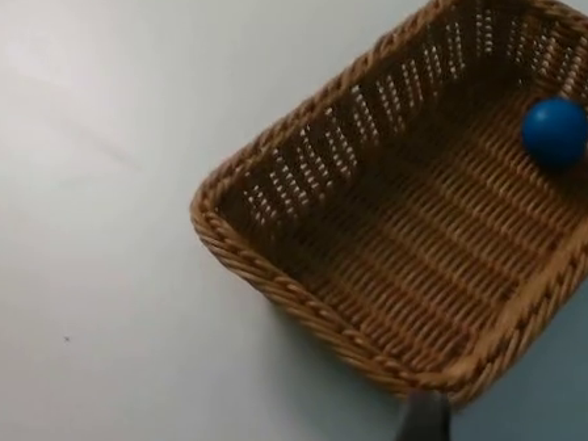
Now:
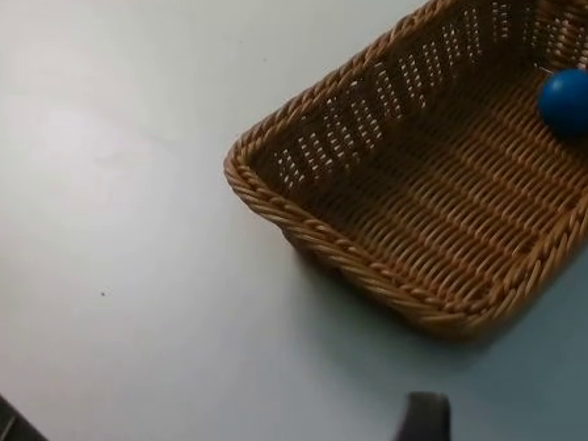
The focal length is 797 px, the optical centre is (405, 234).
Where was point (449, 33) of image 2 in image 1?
[430, 50]
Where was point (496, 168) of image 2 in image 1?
[477, 202]
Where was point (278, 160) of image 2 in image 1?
[249, 198]
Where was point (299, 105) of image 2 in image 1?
[271, 139]
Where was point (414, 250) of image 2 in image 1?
[390, 295]
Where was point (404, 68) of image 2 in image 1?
[382, 91]
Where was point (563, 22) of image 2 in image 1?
[550, 40]
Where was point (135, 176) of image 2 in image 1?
[96, 204]
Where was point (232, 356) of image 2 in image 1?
[198, 414]
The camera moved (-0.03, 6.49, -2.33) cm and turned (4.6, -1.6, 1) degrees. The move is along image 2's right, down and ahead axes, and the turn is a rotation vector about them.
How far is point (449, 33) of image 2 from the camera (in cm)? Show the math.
Match in image 1: (430, 50)
Lens distortion: small
With the camera's turn undone = (430, 50) rotated by (-4.6, 1.6, -1) degrees = (449, 116)
Parallax in y = 116 - 33 = 83 px
Pixels from centre = 116 - 234 = -118 px
Depth = (focal length * move down - pixels from centre * move ahead) / parallax = (797 * 6.49 - (-118) * (-2.33)) / 83 = (5172.53 - 274.94) / 83 = 4897.59 / 83 = 59.0 cm
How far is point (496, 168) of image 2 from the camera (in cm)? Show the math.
Match in image 1: (477, 202)
Lens distortion: small
With the camera's turn undone = (477, 202) rotated by (-4.6, 1.6, -1) degrees = (499, 265)
Parallax in y = 265 - 168 = 97 px
Pixels from centre = 265 - 234 = 31 px
Depth = (focal length * move down - pixels from centre * move ahead) / parallax = (797 * 6.49 - 31 * (-2.33)) / 97 = (5172.53 - (-72.23)) / 97 = 5244.76 / 97 = 54.1 cm
